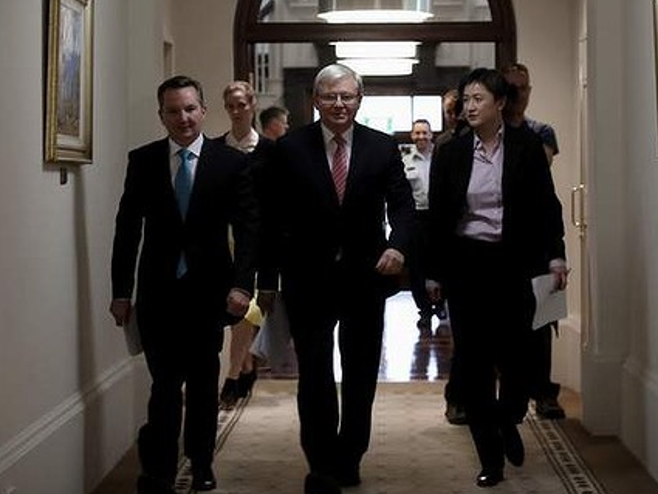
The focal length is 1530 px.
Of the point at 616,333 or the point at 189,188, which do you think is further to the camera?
the point at 616,333

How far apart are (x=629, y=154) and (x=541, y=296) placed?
1336 mm

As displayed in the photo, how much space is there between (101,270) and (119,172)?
27.7 inches

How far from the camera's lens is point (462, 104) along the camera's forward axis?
24.6ft

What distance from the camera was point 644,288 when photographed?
7183 mm

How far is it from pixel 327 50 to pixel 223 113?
4261mm

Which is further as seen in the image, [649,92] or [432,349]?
[432,349]

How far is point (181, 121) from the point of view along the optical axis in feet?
20.8

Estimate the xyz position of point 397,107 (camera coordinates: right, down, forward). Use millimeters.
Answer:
(684, -1399, 15329)

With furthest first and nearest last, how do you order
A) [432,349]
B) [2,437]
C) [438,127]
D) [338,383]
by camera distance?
[438,127], [432,349], [338,383], [2,437]

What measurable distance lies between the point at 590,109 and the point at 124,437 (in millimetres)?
2923

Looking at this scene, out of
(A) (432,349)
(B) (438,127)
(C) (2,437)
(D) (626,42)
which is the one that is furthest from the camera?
(B) (438,127)

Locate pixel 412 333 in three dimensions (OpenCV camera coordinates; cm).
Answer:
(75, 78, 1366)

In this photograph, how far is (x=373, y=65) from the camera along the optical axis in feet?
42.7

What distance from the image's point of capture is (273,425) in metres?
8.46

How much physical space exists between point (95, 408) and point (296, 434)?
5.43ft

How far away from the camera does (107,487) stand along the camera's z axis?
674cm

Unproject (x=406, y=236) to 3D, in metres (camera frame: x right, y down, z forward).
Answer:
(0.32, -0.05, 6.35)

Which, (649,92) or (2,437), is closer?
(2,437)

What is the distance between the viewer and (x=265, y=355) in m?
9.11

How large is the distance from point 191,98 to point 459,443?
2486 millimetres

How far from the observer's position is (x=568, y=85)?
10579 mm

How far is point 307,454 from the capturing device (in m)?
6.29
